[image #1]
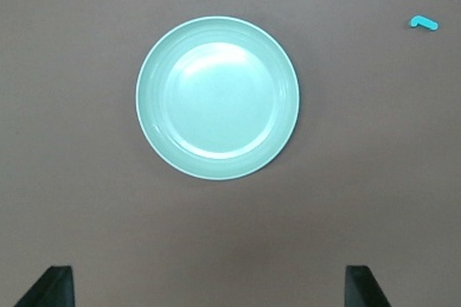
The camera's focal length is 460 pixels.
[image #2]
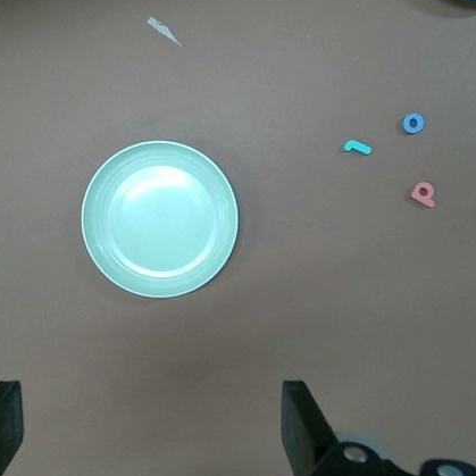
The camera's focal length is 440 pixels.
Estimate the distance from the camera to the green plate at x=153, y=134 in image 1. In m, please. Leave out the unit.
0.563
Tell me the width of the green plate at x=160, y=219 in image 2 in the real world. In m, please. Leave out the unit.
0.198
